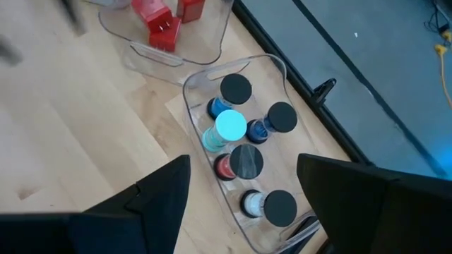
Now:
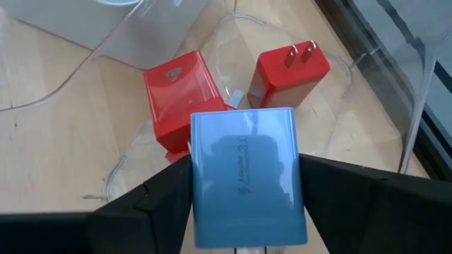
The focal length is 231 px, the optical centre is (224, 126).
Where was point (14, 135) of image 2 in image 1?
[63, 47]
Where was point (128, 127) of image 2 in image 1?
[120, 36]
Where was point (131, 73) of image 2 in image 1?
[110, 11]
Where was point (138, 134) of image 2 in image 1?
[126, 38]
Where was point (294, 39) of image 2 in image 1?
out of view
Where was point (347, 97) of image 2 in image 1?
[217, 11]
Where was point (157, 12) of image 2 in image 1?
out of view
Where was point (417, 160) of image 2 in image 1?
[248, 33]
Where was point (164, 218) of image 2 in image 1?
on the gripper
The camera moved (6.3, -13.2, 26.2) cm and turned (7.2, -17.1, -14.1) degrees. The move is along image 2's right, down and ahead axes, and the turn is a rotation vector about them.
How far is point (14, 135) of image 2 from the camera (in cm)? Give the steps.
Same point in image 1: (63, 47)
Lens distortion: small
With the camera's turn undone = (63, 47) rotated by (-7.2, 17.1, 14.1) degrees = (169, 63)
Disparity in x = 169 - 14 = 155 px
Pixels from centre = 169 - 224 = -55 px
Depth = (focal length * move right - pixels from centre * move ahead) / disparity = (231 * 6.3 - (-55) * 26.2) / 155 = (1455.3 - (-1441)) / 155 = 2896.3 / 155 = 18.7 cm
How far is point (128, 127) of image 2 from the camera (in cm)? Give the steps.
Same point in image 1: (120, 36)
Lens distortion: small
With the camera's turn undone = (120, 36) rotated by (-7.2, 17.1, 14.1) degrees = (215, 61)
Disparity in x = 215 - 128 = 87 px
Pixels from centre = 215 - 224 = -9 px
Depth = (focal length * move right - pixels from centre * move ahead) / disparity = (231 * 6.3 - (-9) * 26.2) / 87 = (1455.3 - (-235.8)) / 87 = 1691.1 / 87 = 19.4 cm
